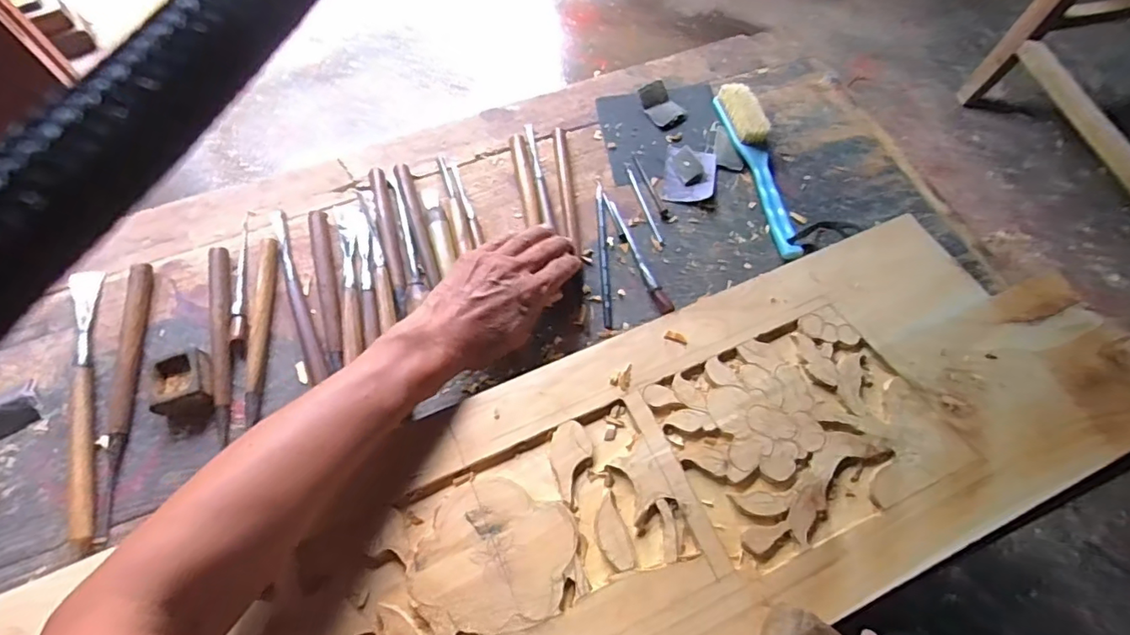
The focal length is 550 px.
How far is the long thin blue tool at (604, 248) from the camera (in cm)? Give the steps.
Opposite edges: (599, 184), (607, 331)
Actual size across the view ≈ 15.2 cm
Apparent size = √((607 − 599)² + (331 − 184)²) = 147 px
Distance from the camera = focal length × actual size / apparent size = 550 × 15.2 / 147 = 56.9 cm
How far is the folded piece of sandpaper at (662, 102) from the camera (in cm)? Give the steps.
Opposite edges: (643, 85), (676, 126)
Actual size across the view ≈ 6.1 cm
Apparent size = √((676 − 643)² + (126 − 85)²) = 53 px
Distance from the camera = focal length × actual size / apparent size = 550 × 6.1 / 53 = 63.3 cm
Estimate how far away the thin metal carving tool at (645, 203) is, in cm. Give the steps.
Opposite edges: (628, 163), (662, 248)
Actual size across the view ≈ 9.9 cm
Apparent size = √((662 − 628)² + (248 − 163)²) = 92 px
Distance from the camera = focal length × actual size / apparent size = 550 × 9.9 / 92 = 59.2 cm
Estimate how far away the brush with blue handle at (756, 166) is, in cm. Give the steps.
Opposite edges: (718, 95), (792, 260)
Actual size across the view ≈ 19.7 cm
Apparent size = √((792 − 718)² + (260 − 95)²) = 181 px
Distance from the camera = focal length × actual size / apparent size = 550 × 19.7 / 181 = 59.9 cm
